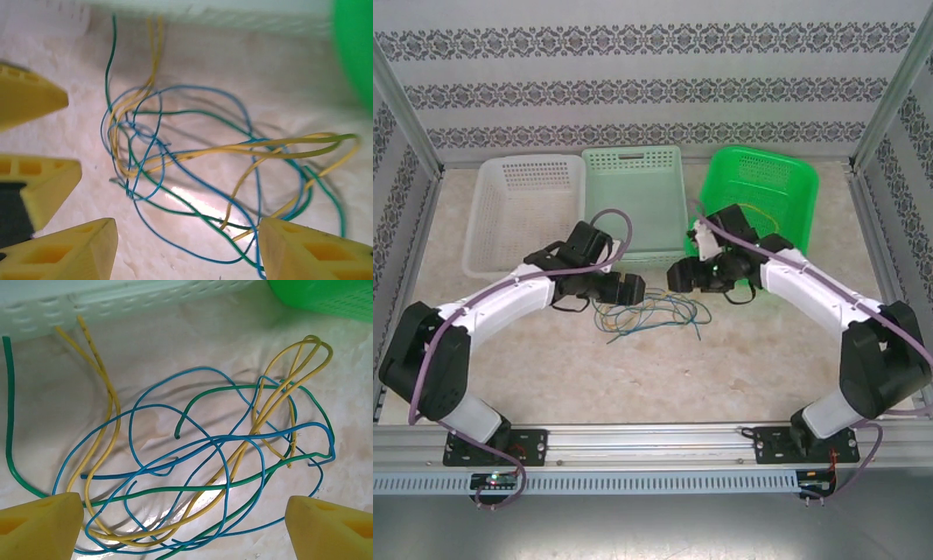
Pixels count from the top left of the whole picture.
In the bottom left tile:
What's the spatial distance between the point at (x=360, y=333) and the table located at (x=175, y=350) (centimetres)?
24.2 cm

What's the distance to the point at (x=28, y=488) from the camera position (centimetres)?
14.8 cm

Find out if the table located at (x=175, y=350) is farther than 40 cm from the camera
no

what is distance of the point at (x=32, y=326) to the camera
(in centimetres)
12.7 cm

The point at (x=294, y=540) closer than 20 cm to the lens?
yes

Need depth of the point at (x=360, y=333) from the camera. (in centimetres)
27.3 cm

The point at (x=137, y=352) — depth (centimetres)?
17.5 cm

